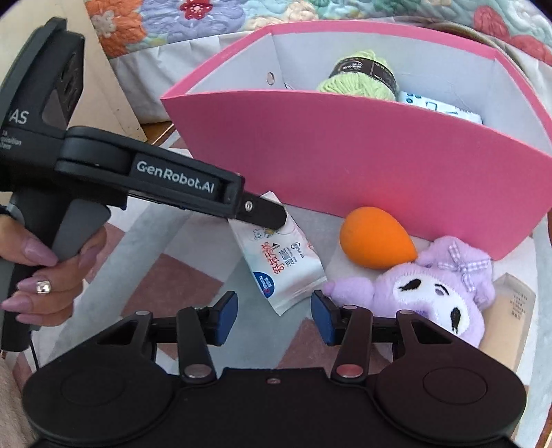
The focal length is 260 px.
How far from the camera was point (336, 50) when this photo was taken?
247 millimetres

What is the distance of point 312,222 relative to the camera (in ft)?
0.675

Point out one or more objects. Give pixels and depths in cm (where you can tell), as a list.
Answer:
- pink box [380, 155]: 13.1 cm
- green yarn ball [362, 78]: 19.4 cm
- purple plush toy [431, 293]: 11.6 cm
- orange sponge egg [373, 241]: 15.1 cm
- beige panel [103, 79]: 26.0 cm
- blue-white packet [438, 107]

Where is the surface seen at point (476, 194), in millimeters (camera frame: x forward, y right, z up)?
(114, 118, 25)

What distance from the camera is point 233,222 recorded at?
0.635ft

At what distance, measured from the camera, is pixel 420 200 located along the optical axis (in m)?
0.144

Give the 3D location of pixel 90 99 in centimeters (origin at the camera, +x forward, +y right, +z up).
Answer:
(25.6, -26.2, 19.7)

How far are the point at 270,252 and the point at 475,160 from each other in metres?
0.138

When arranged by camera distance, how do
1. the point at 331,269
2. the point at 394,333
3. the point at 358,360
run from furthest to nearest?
the point at 331,269
the point at 394,333
the point at 358,360

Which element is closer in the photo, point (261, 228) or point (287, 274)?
point (287, 274)

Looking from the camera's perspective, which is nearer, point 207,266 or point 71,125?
point 207,266

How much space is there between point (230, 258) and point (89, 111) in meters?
0.308

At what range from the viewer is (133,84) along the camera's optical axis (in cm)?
34.7

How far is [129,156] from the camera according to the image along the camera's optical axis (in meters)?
0.085

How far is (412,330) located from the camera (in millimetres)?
73

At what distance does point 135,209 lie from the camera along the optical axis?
0.264 meters

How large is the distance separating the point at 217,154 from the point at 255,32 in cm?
18.3

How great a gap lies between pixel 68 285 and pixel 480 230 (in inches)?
10.14
